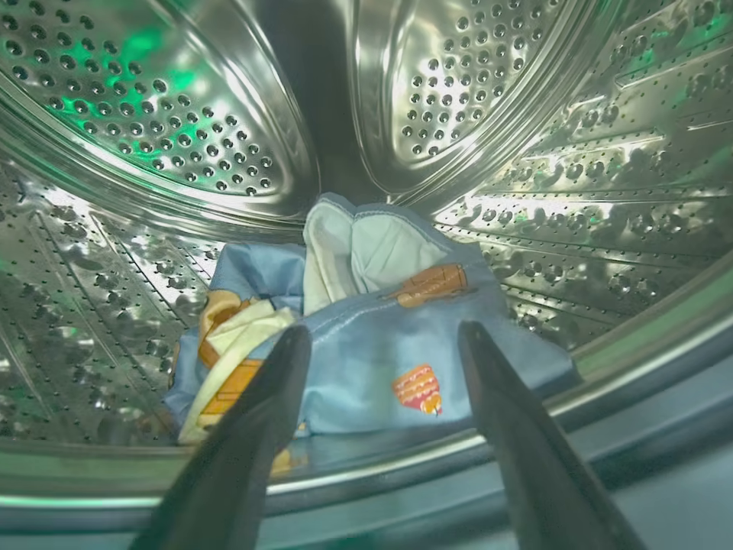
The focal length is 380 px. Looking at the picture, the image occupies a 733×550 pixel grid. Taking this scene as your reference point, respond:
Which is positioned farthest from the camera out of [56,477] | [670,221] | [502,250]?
[502,250]

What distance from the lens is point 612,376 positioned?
132 millimetres

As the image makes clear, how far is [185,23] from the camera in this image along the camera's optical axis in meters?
0.265

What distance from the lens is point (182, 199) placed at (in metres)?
0.367

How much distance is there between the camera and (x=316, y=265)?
0.666 feet

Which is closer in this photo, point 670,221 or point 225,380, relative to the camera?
point 225,380

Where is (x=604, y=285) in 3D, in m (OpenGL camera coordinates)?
(0.158, -0.007, -0.240)

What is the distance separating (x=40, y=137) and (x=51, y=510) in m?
0.302

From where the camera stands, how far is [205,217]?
1.235 ft

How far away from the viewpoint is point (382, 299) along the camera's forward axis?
188 millimetres

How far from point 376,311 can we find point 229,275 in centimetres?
7.7

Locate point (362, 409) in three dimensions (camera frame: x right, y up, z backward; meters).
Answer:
(-0.002, -0.054, -0.156)

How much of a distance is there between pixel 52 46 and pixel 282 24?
0.169 meters

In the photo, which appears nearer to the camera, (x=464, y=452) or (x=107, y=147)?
(x=464, y=452)

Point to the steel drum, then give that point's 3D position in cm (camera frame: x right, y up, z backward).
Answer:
(136, 114), at (-18.9, 13.2, -31.5)

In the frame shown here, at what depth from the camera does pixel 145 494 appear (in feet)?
0.440

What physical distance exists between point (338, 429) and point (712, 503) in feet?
0.408

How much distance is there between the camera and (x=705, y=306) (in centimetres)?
12.2
